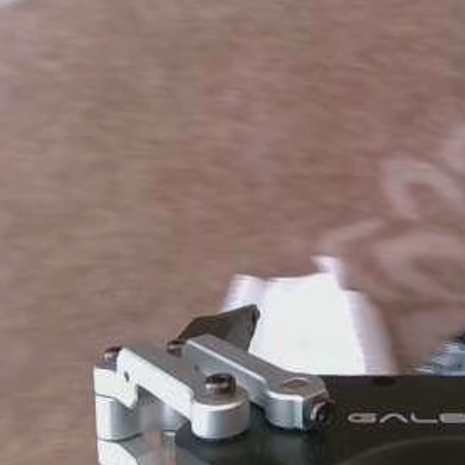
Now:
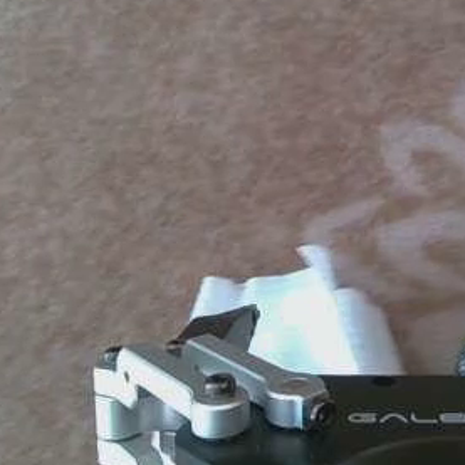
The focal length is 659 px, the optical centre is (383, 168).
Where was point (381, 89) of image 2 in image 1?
[387, 130]
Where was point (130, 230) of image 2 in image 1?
[180, 234]
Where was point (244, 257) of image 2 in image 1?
[270, 261]
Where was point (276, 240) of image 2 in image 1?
[296, 249]
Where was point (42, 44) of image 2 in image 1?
[107, 72]
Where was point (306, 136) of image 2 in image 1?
[324, 166]
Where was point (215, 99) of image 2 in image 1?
[251, 130]
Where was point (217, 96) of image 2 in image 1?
[253, 127]
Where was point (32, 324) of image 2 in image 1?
[102, 304]
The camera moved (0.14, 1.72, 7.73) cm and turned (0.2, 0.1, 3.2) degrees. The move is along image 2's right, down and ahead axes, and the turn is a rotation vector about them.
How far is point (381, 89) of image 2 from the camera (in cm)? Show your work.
In image 1: (387, 130)
Lens distortion: small
Corrected for the turn = (387, 130) rotated by (-0.2, -0.1, -3.2) degrees = (384, 132)
Parallax in y = 132 - 89 = 43 px
Pixels from centre = 132 - 168 = -36 px
Depth = (focal length * move down - pixels from centre * move ahead) / parallax = (659 * 1.72 - (-36) * 7.73) / 43 = (1133.48 - (-278.28)) / 43 = 1411.76 / 43 = 32.8 cm
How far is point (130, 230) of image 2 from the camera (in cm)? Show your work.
In image 1: (180, 234)
Lens distortion: small
Corrected for the turn = (180, 234) rotated by (-0.2, -0.1, -3.2) degrees = (183, 248)
Parallax in x = 183 - 130 = 53 px
Pixels from centre = 183 - 383 = -200 px
Depth = (focal length * move right - pixels from centre * move ahead) / parallax = (659 * 0.14 - (-200) * 7.73) / 53 = (92.26 - (-1546)) / 53 = 1638.26 / 53 = 30.9 cm
